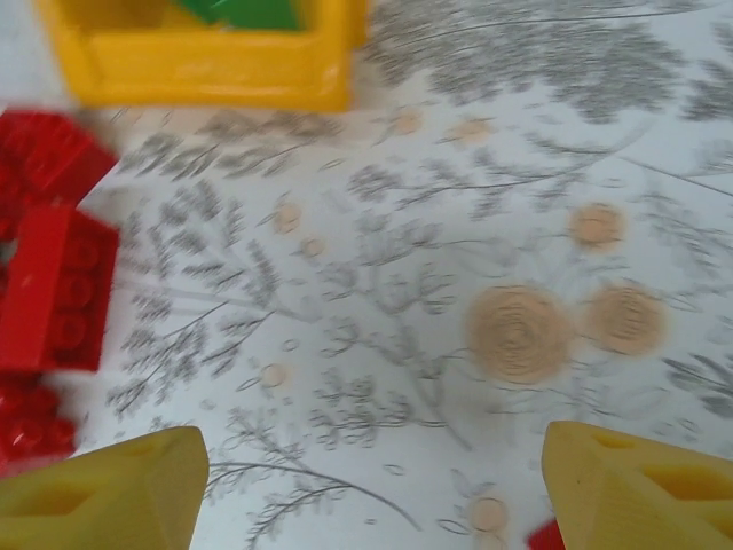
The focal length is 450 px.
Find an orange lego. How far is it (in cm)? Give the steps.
Pixel: (126, 52)
Edge pixels: (57, 55), (351, 55)
Span in pixels = 351 - 57 = 294 px
True span ≈ 11.8 cm
Depth = focal length * true span / span in pixels = 450 * 11.8 / 294 = 18.1 cm
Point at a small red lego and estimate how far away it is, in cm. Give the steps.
Pixel: (62, 160)
Edge pixels: (23, 174), (75, 123)
Span in pixels = sqrt((75 - 23)^2 + (174 - 123)^2) = 73 px
True span ≈ 3.1 cm
Depth = focal length * true span / span in pixels = 450 * 3.1 / 73 = 19.1 cm
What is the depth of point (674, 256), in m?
0.175
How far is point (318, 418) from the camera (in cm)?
17.2
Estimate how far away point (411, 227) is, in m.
0.189
